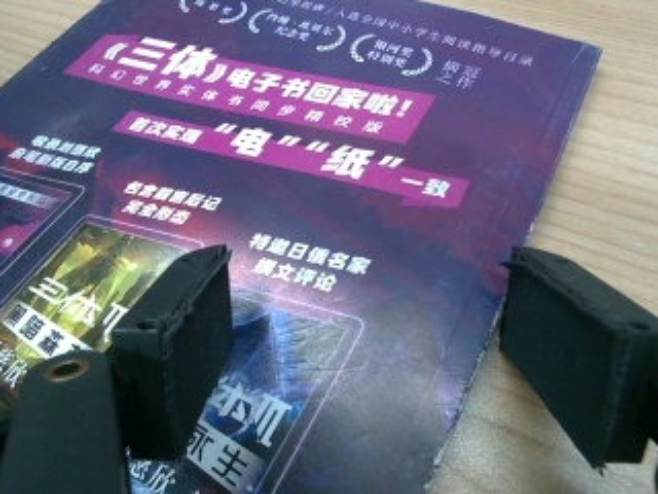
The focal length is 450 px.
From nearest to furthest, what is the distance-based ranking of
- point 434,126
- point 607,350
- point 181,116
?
point 607,350, point 434,126, point 181,116

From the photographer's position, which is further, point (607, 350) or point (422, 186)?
point (422, 186)

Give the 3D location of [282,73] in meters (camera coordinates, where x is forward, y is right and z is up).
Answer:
(0.147, -0.015, 0.057)

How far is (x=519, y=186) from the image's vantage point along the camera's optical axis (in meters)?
0.104

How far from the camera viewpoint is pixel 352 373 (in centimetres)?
8.5

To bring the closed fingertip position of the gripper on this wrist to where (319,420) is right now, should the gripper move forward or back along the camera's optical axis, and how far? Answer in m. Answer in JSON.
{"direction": "back", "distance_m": 0.031}

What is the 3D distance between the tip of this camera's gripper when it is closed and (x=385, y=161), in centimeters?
2.9

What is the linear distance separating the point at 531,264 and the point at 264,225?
5.8 cm

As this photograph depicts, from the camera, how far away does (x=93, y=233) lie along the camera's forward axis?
0.111 meters

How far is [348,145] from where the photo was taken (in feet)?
0.393

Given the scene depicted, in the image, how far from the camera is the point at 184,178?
0.121 metres

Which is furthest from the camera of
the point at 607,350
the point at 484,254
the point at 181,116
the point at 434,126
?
the point at 181,116

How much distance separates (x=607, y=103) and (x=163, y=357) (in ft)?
0.487

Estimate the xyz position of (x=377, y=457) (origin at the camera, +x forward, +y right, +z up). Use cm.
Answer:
(7.8, 0.8, -3.7)

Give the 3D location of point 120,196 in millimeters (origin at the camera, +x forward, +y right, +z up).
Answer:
(119, -56, 14)

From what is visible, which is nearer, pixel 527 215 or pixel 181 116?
pixel 527 215

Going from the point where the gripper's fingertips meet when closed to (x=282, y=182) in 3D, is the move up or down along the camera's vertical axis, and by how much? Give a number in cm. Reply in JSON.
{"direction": "up", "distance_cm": 2.3}

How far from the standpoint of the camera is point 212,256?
0.280ft

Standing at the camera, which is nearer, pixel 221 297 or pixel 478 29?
pixel 221 297

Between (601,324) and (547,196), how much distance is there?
65mm

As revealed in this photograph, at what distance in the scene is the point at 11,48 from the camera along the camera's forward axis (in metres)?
0.202

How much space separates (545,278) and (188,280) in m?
0.062

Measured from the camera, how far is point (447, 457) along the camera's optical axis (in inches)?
3.71

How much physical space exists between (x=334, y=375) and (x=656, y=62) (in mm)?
151

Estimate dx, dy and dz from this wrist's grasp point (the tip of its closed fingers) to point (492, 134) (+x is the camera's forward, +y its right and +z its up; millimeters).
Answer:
(3, 34, 35)

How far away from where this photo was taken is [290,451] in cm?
7.9

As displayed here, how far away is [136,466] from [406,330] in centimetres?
5.6
